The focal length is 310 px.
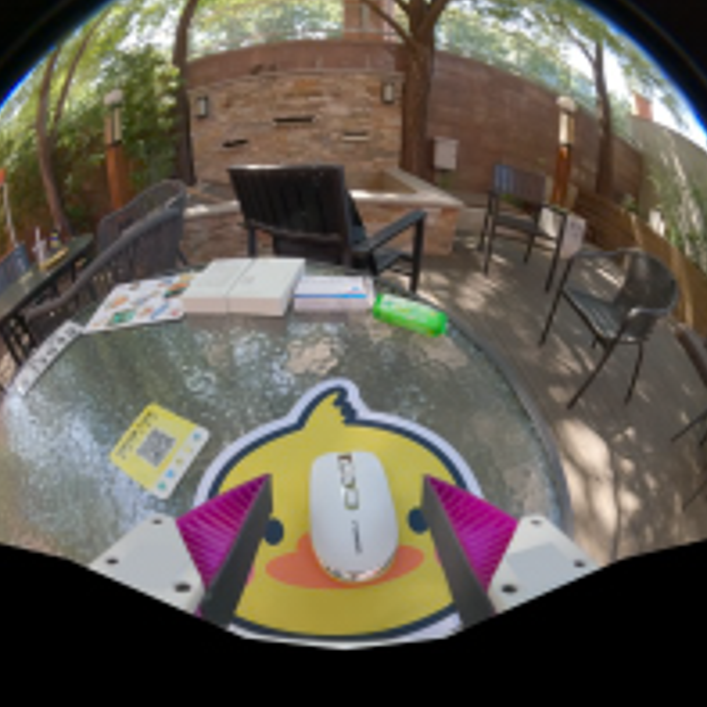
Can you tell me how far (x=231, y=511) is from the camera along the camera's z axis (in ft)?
0.364

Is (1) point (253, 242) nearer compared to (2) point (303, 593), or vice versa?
(2) point (303, 593)

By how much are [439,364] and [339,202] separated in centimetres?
61.8

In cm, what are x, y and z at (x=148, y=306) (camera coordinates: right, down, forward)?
(-32.0, -7.7, 41.4)

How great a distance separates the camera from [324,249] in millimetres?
938

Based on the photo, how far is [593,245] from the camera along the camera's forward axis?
11.571 feet

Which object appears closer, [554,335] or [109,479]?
[109,479]

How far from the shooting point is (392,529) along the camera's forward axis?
6.85 inches

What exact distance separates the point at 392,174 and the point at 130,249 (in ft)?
10.566

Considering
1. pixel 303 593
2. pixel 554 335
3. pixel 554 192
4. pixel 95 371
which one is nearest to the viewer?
pixel 303 593

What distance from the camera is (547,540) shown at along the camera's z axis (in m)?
0.078

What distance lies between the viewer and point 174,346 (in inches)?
13.55

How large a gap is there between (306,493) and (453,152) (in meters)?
4.527

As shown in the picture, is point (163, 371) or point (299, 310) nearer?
point (163, 371)

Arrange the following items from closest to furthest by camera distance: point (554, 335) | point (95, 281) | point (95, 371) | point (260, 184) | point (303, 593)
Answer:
1. point (303, 593)
2. point (95, 371)
3. point (95, 281)
4. point (260, 184)
5. point (554, 335)

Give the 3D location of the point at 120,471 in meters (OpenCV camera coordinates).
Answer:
(-0.212, 0.106, 0.210)

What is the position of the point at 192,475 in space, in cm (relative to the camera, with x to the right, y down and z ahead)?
(-13.3, 10.0, 22.0)

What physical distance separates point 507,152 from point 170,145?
4488 millimetres

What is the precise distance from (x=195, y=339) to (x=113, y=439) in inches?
6.51

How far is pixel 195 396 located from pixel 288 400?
98mm

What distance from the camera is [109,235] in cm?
141.5

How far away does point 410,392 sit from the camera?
0.299 m

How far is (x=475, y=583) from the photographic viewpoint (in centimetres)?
6.9
